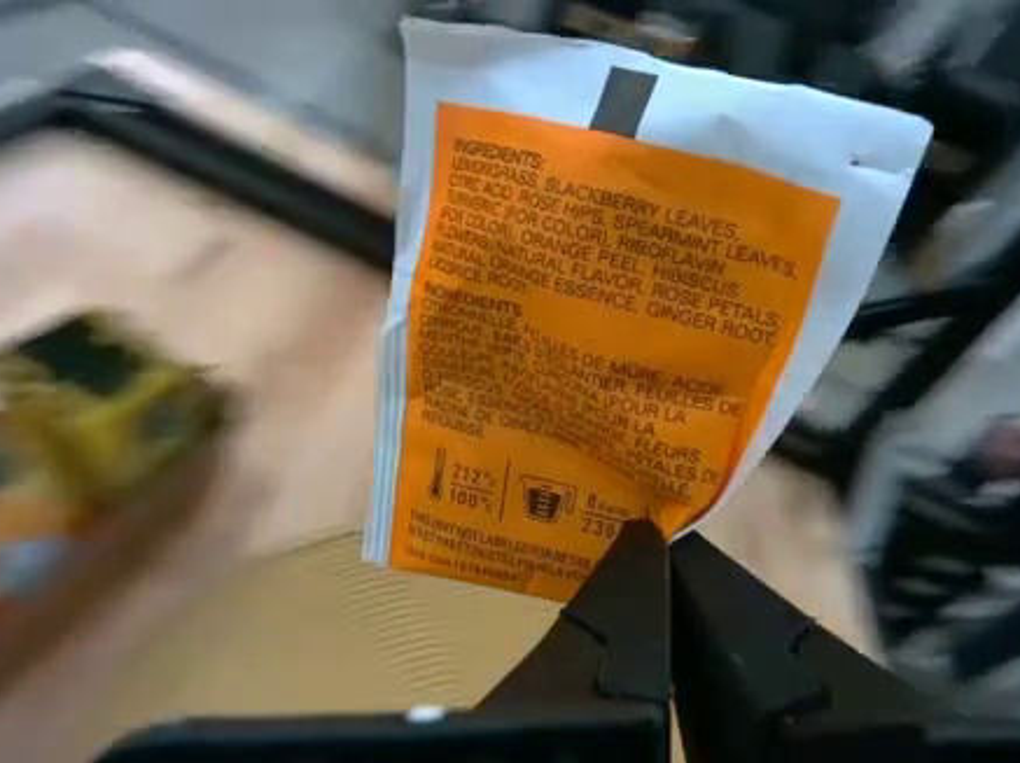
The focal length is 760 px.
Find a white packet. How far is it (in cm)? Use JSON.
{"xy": [652, 201], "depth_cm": 10.3}
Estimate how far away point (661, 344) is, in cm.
10.8
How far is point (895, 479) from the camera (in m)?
0.69
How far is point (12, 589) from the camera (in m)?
0.29
